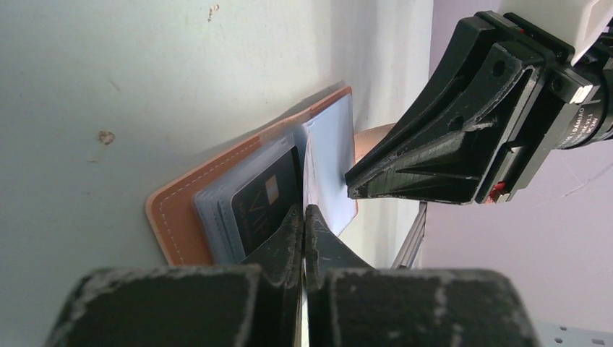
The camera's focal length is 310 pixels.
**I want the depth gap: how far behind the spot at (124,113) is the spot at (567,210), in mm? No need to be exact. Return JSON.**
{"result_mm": 448}

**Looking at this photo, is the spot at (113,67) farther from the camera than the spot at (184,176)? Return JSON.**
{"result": false}

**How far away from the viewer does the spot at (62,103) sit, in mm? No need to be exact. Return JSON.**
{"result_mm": 74}

